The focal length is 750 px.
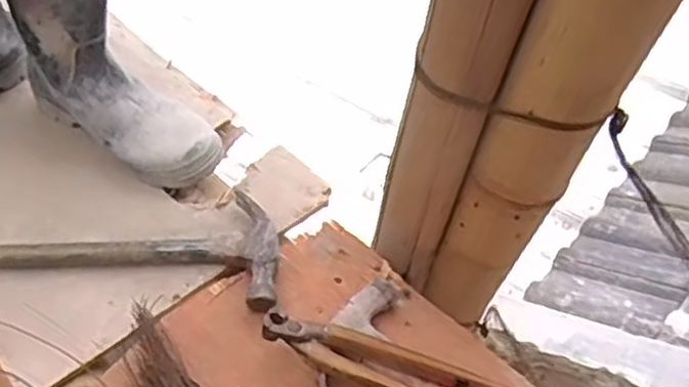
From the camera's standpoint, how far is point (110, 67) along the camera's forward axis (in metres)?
0.753

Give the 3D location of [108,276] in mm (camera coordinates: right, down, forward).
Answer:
(-219, 77, 684)

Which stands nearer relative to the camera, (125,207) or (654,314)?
(125,207)

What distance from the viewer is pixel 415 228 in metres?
0.709

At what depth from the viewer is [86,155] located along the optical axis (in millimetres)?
799

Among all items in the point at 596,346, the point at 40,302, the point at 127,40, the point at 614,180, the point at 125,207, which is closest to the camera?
the point at 40,302

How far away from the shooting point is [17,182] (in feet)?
2.565

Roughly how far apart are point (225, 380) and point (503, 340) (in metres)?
1.045

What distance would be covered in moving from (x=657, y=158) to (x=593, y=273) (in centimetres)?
42.2

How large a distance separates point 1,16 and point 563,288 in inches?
53.37

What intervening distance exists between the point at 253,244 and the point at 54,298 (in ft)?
0.620

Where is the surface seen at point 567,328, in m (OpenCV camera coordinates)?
(0.449, 0.272, 1.528)

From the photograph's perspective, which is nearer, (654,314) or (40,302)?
(40,302)

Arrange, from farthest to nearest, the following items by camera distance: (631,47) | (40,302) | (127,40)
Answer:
(127,40)
(40,302)
(631,47)

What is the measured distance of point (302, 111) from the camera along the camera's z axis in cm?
268.3

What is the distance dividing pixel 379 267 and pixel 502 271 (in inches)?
4.51

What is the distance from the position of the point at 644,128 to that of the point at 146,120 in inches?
78.38

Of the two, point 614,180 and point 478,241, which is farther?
point 614,180

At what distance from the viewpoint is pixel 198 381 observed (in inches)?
24.16

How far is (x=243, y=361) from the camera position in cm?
63.4

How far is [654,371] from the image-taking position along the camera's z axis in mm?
1375

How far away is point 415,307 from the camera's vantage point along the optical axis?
2.254ft

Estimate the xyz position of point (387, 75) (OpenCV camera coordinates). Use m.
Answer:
(0.147, -0.406, 2.613)
